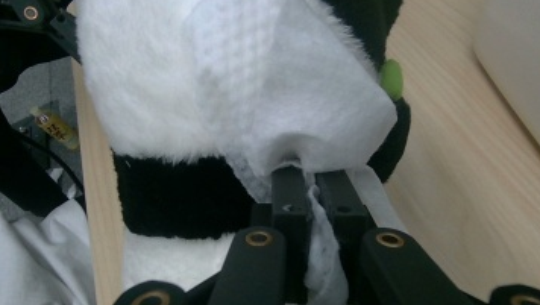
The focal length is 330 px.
So how far is the surface at x=322, y=175 from the surface at x=52, y=184?
Answer: About 51.8cm
What's the distance from my viewpoint to the surface at x=52, y=184?
Answer: About 48.7cm
Is the surface at x=431, y=231 more remote from the camera than the surface at x=467, y=73? Answer yes or no.
Answer: No
How far does the surface at x=516, y=20 lie from the point of view of this shot?
Answer: About 20.7cm
Estimate depth: the surface at x=322, y=175.
Answer: About 9.8cm
